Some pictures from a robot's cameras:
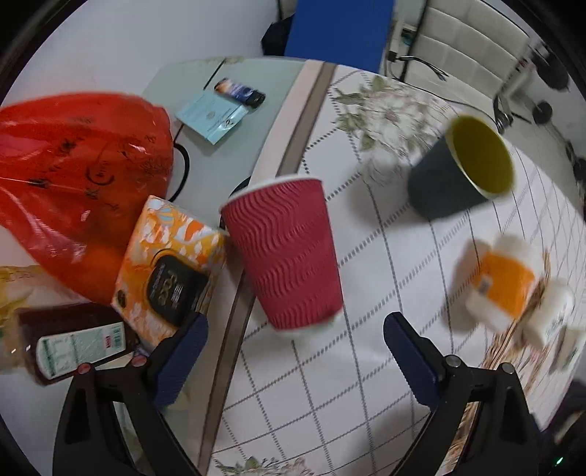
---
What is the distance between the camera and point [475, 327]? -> 212 mm
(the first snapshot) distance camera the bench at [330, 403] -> 225 mm
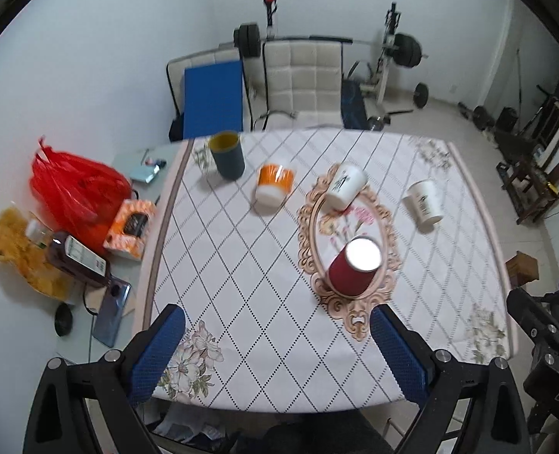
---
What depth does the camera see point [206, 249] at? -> 492 mm
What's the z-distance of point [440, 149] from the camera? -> 624 mm
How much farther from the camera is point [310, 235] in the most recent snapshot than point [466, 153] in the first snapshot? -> 345 mm
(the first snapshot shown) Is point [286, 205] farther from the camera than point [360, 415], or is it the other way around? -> point [360, 415]
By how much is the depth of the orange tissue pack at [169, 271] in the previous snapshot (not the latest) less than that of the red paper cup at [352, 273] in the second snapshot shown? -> 162 mm
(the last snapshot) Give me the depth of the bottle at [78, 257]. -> 362 mm
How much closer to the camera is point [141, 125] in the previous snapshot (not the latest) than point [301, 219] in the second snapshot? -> 347 mm
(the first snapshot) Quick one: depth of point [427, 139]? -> 239 mm
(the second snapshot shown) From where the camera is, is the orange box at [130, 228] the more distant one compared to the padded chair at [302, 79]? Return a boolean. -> false
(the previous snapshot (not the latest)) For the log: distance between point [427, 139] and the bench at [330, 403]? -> 363 mm
